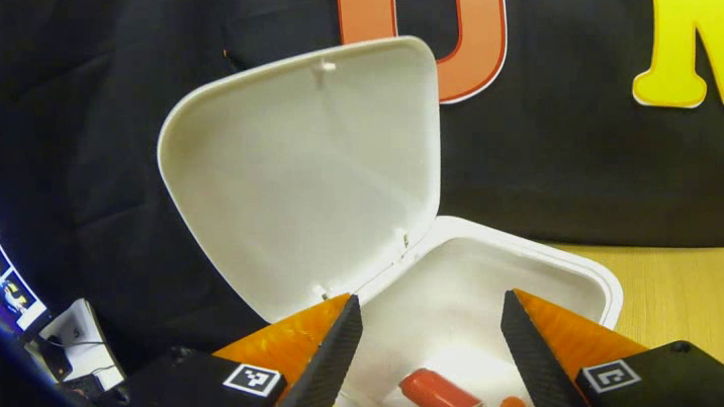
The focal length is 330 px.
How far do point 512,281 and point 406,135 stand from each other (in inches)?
6.83

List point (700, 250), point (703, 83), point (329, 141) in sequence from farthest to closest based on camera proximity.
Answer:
point (700, 250)
point (703, 83)
point (329, 141)

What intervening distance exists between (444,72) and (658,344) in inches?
22.62

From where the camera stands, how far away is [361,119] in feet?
0.611

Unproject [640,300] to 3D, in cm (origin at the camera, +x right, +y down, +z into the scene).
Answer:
(43.8, 20.7, 36.6)

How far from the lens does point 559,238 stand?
0.505 m

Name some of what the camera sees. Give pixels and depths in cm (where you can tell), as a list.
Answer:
- white bin (592, 282): 18.8 cm
- small orange scrap (511, 406)
- red pop can (441, 396)
- wooden table (703, 298)

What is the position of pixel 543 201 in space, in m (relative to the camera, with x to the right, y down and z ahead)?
(0.274, 0.003, 0.438)

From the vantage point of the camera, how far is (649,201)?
349mm

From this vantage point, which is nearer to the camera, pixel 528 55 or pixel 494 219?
pixel 528 55

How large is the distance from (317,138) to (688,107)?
17.41 inches

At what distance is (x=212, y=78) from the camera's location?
60.0 centimetres

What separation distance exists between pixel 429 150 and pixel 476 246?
0.104 metres

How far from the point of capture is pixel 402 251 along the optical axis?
0.272 meters

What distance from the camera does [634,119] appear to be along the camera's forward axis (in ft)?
0.957

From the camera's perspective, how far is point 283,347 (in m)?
0.104

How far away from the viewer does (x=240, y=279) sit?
0.566 ft

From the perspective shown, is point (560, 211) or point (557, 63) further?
point (560, 211)
